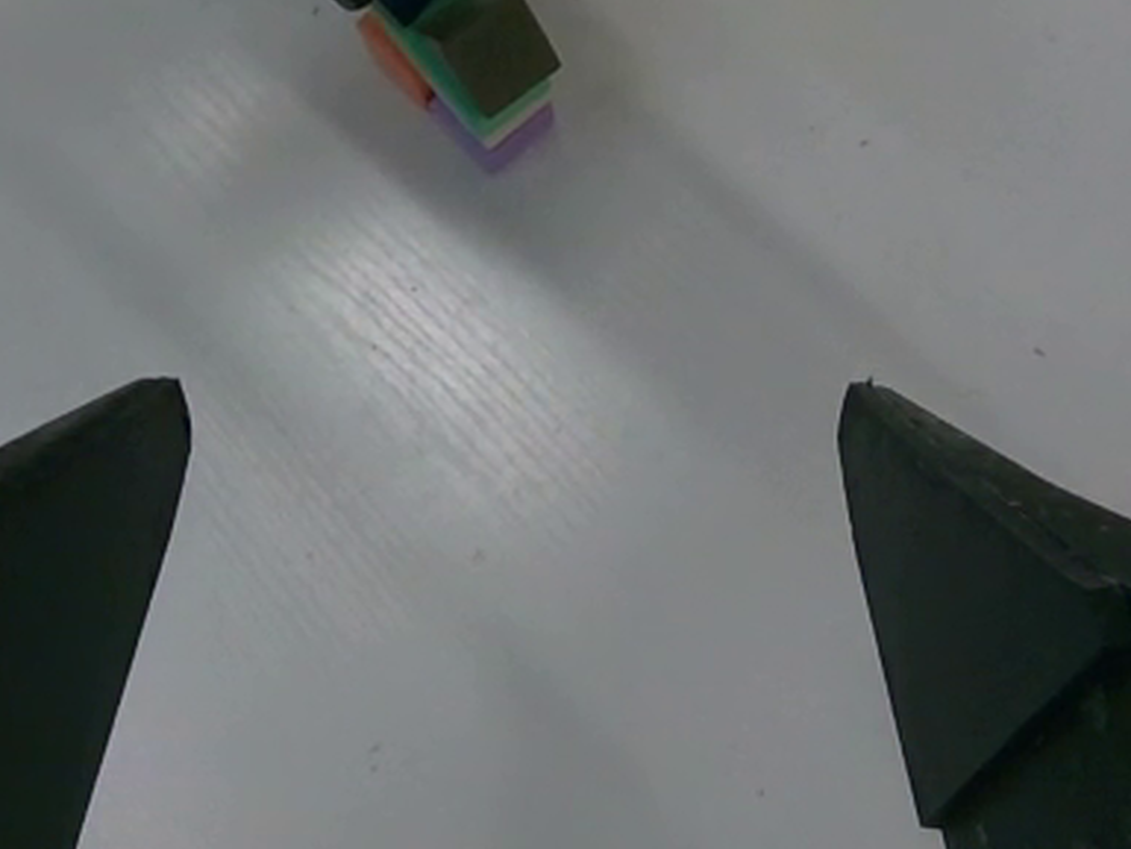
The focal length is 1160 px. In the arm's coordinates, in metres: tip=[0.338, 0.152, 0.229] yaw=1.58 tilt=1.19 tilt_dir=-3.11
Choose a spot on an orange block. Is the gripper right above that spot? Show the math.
Orange block: pixel (380, 42)
Going straight down, the gripper lands at: (580, 541)
Error right in the image: about -0.064 m
Error up in the image: about 0.156 m
Image right, in the arm's axes = (cos(yaw), sin(yaw)) = (cos(1.58), sin(1.58)) = (-0.009, 1.000)
Image up, in the arm's axes = (-sin(yaw), cos(yaw)) = (-1.000, -0.009)
Move = error right * image right + error up * image up = -0.064 * (-0.009, 1.000) + 0.156 * (-1.000, -0.009) = (-0.155, -0.065) m
Goal = tip + move = (0.338, 0.152) + (-0.155, -0.065) = (0.183, 0.087) m
Length of the move = sqrt((-0.155)^2 + (-0.065)^2) = 0.168 m
Lined up (within 0.02 m)? 0.168 >= 0.02, so no
